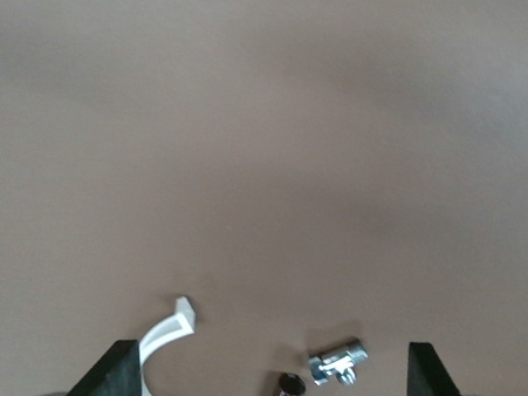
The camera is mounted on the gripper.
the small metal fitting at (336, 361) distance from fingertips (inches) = 12.2
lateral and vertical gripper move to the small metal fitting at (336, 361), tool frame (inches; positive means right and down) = (1.7, 5.0)
